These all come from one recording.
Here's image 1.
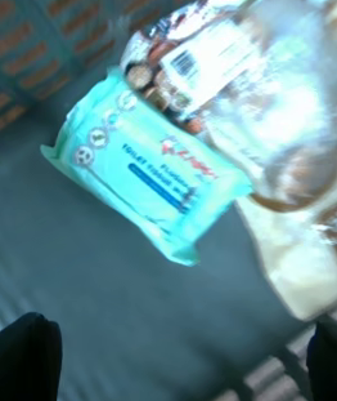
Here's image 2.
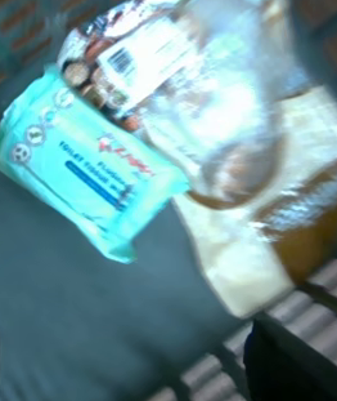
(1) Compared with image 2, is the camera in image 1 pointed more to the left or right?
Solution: left
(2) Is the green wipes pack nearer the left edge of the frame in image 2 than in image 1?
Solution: yes
